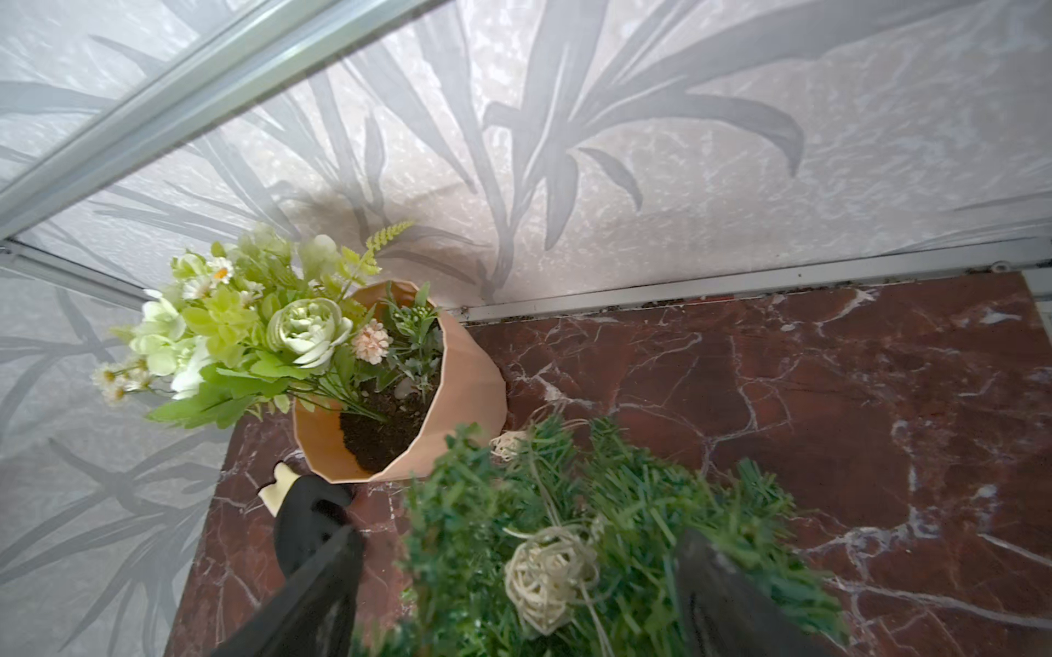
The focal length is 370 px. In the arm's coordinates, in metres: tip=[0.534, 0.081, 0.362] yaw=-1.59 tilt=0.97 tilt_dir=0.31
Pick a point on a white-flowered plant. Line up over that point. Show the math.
White-flowered plant: pixel (257, 334)
Where the gripper would land: (660, 519)
Error right in the picture ≈ -0.233 m
Error up in the picture ≈ 0.118 m
Picture right, in the arm's axes = (cos(yaw), sin(yaw)) = (cos(-1.59), sin(-1.59)) = (-0.019, -1.000)
Picture up, in the arm's axes = (-sin(yaw), cos(yaw)) = (1.000, -0.019)
Move = error right · picture right + error up · picture up = -0.233 · (-0.019, -1.000) + 0.118 · (1.000, -0.019) = (0.122, 0.231) m
Goal = tip + move = (0.534, 0.081) + (0.122, 0.231) = (0.656, 0.312) m
Distance to move = √(0.122² + 0.231²) = 0.261 m
Lined up before the move (within 0.02 m)? 0.261 ≥ 0.02, so no
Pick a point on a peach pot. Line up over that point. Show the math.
Peach pot: pixel (469, 400)
Where the gripper would land: (660, 519)
Error right in the picture ≈ -0.156 m
Error up in the picture ≈ 0.103 m
Picture right, in the arm's axes = (cos(yaw), sin(yaw)) = (cos(-1.59), sin(-1.59)) = (-0.019, -1.000)
Picture up, in the arm's axes = (-sin(yaw), cos(yaw)) = (1.000, -0.019)
Move = error right · picture right + error up · picture up = -0.156 · (-0.019, -1.000) + 0.103 · (1.000, -0.019) = (0.106, 0.154) m
Goal = tip + move = (0.534, 0.081) + (0.106, 0.154) = (0.640, 0.235) m
Distance to move = √(0.106² + 0.154²) = 0.187 m
Lined up before the move (within 0.02 m)? 0.187 ≥ 0.02, so no
